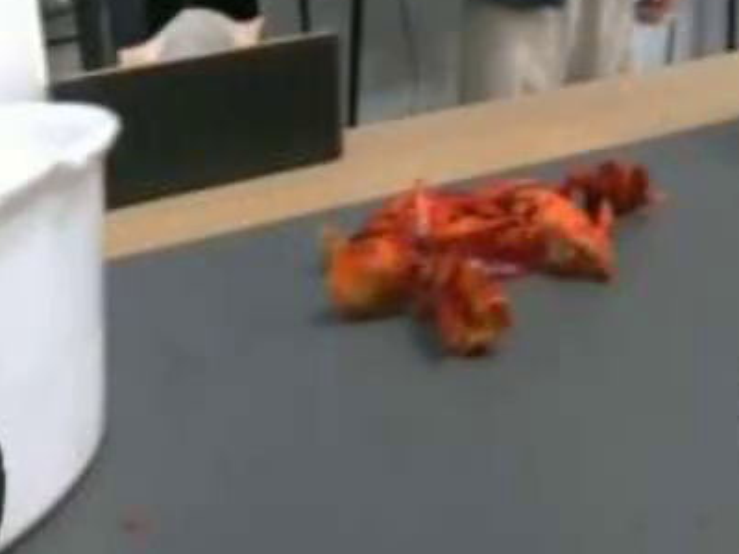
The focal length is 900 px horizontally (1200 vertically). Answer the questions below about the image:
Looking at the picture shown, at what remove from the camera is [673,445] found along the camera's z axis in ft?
0.988

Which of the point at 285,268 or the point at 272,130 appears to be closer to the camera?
the point at 285,268

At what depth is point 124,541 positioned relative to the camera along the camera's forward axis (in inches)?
11.10

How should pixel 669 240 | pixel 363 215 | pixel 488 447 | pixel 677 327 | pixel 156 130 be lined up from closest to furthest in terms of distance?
pixel 488 447 → pixel 677 327 → pixel 669 240 → pixel 363 215 → pixel 156 130

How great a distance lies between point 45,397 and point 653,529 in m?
0.190

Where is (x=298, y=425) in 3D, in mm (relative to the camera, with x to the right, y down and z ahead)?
(-28, 43, 343)

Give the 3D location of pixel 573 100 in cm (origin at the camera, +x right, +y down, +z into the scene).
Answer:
(19.1, -12.4, 88.1)

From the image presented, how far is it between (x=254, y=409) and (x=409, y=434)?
6.8 cm

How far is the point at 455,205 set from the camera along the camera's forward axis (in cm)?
49.0

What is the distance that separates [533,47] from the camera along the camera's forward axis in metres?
1.716

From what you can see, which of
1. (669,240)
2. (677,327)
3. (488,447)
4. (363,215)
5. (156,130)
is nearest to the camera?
(488,447)

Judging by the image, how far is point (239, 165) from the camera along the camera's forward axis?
722 mm

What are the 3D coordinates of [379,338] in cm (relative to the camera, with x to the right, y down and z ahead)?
(0.4, 2.1, 40.6)

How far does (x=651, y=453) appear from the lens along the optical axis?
29.8cm

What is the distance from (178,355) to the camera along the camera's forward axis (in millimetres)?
416

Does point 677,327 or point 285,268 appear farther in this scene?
point 285,268

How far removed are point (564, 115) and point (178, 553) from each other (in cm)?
60.8

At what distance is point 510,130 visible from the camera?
2.595 feet

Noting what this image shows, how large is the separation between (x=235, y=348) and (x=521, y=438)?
154 millimetres

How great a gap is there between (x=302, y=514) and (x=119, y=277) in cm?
28.0

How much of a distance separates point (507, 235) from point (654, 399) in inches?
6.15

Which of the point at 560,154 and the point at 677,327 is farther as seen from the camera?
the point at 560,154

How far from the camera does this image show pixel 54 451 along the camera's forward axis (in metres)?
0.296
